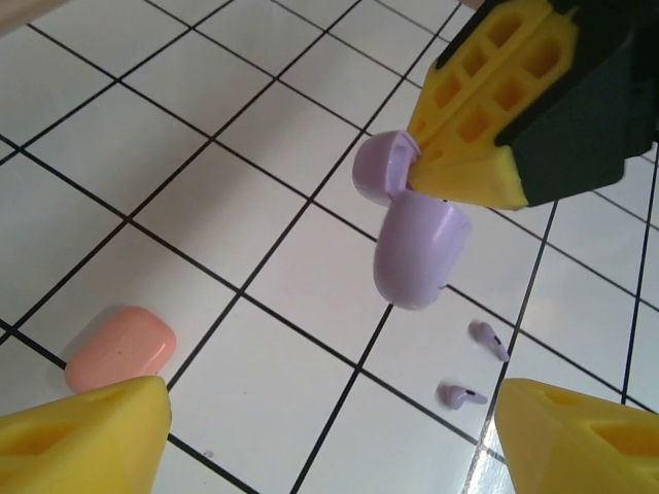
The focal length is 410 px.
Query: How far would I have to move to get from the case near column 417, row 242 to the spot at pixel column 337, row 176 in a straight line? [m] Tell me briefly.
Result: About 0.262 m, straight-line.
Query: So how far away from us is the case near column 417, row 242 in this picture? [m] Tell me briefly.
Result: Depth: 0.105 m.
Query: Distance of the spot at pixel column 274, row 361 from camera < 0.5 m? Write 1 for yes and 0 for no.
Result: 1
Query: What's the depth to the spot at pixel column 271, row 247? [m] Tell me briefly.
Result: 0.315 m, roughly.
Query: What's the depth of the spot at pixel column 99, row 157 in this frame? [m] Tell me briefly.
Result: 0.316 m.
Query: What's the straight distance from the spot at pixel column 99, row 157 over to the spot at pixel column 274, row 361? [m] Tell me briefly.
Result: Straight line: 0.209 m.
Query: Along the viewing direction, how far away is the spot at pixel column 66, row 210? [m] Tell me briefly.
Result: Depth: 0.292 m.
